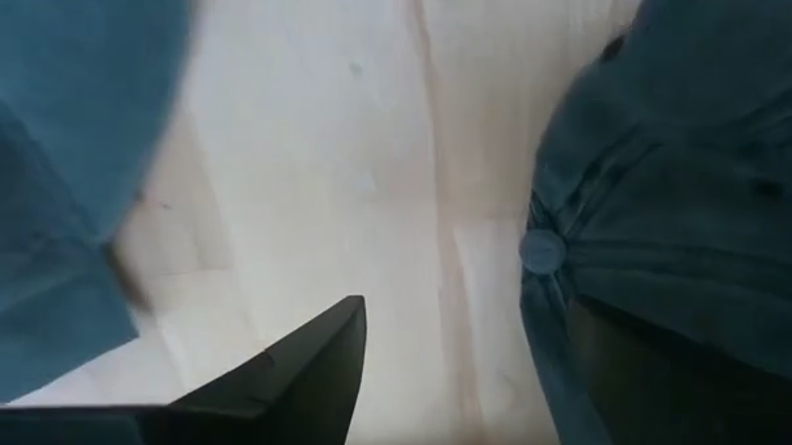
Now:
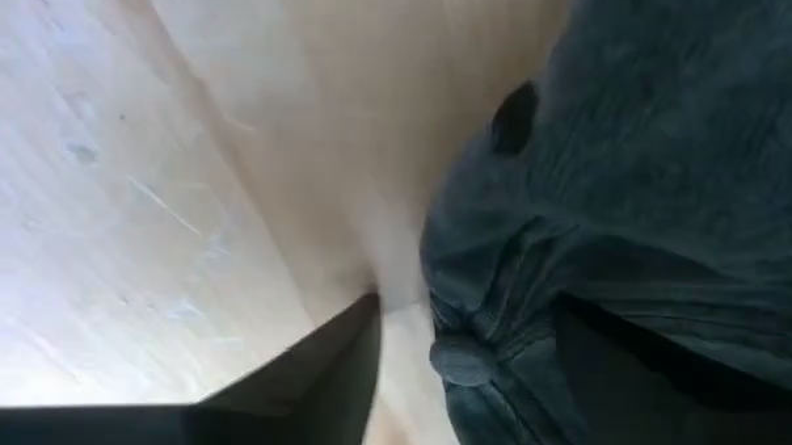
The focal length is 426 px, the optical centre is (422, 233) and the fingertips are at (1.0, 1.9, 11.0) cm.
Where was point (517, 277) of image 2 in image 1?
[593, 193]
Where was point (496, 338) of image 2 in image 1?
[569, 236]
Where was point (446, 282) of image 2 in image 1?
[548, 175]
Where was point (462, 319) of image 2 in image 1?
[549, 216]
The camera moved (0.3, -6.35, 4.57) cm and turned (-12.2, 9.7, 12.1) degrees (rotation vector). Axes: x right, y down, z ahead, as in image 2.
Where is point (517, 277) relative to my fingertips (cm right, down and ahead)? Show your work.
Same point in image 1: (593, 193)
Lens distortion: small
With the camera's turn undone = (593, 193) rotated by (12.2, -9.7, -12.1) degrees = (499, 75)
Shift in y = 75 - 277 = -202 px
Pixels from centre = 75 - 233 = -158 px
Depth = (focal length · move down - pixels from centre · move ahead) / shift = (426 · (-6.35) - (-158) · 4.57) / (-202) = (-2705.1 - (-722.06)) / (-202) = -1983.04 / (-202) = 9.8 cm
Right of the camera = (x - centre x) · depth / focal length = (517 - 422) · 9.8 / 426 = 2.2 cm
Down from the camera = (y - centre y) · depth / focal length = (277 - 233) · 9.8 / 426 = 1.0 cm
Offset = (right, down, depth) - fingertips = (2.2, 1.0, 9.8) - (1.0, 1.9, 11.0) = (1.2, -0.9, -1.2) cm
Is that point where the fingertips would close? maybe
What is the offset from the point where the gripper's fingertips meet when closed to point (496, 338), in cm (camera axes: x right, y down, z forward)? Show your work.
Same point in image 1: (569, 236)
Lens distortion: small
With the camera's turn undone = (569, 236) rotated by (12.2, -9.7, -12.1) degrees = (483, 123)
Shift in y = 123 - 338 = -215 px
Pixels from centre = 123 - 233 = -110 px
Depth = (focal length · move down - pixels from centre · move ahead) / shift = (426 · (-6.35) - (-110) · 4.57) / (-215) = (-2705.1 - (-502.7)) / (-215) = -2202.4 / (-215) = 10.2 cm
Right of the camera = (x - centre x) · depth / focal length = (496 - 422) · 10.2 / 426 = 1.8 cm
Down from the camera = (y - centre y) · depth / focal length = (338 - 233) · 10.2 / 426 = 2.5 cm
Offset = (right, down, depth) - fingertips = (1.8, 2.5, 10.2) - (1.0, 1.9, 11.0) = (0.8, 0.6, -0.8) cm
Is that point where the fingertips would close? yes
